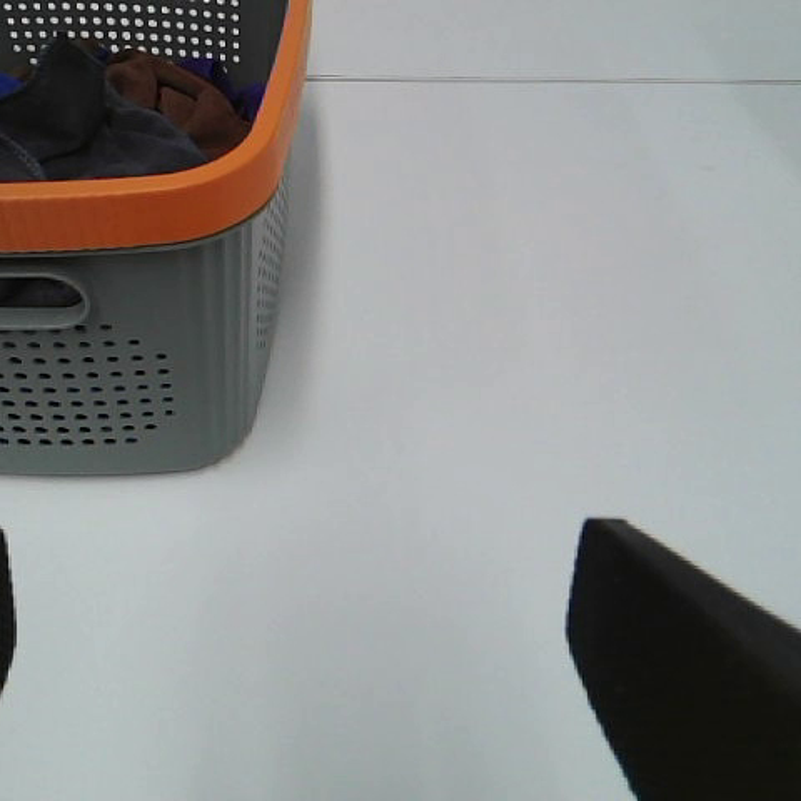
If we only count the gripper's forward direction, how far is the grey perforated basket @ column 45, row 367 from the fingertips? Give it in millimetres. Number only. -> 232
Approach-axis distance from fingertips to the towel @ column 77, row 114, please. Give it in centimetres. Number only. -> 38.3
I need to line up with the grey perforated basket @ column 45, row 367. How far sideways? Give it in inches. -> 4.0 to the left
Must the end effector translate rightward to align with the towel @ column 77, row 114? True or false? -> false
